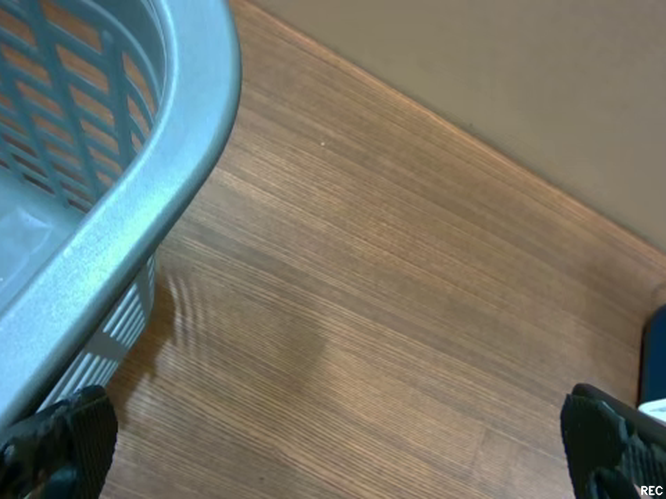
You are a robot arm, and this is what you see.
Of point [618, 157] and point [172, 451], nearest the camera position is point [172, 451].
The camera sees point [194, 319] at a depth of 368 millimeters.
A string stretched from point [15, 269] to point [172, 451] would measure 180 millimeters.
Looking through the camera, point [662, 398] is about 409 millimeters away.
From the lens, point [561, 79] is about 394 millimeters away.
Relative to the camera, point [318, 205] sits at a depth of 428 millimeters.
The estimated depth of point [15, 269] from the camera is 340 millimeters.
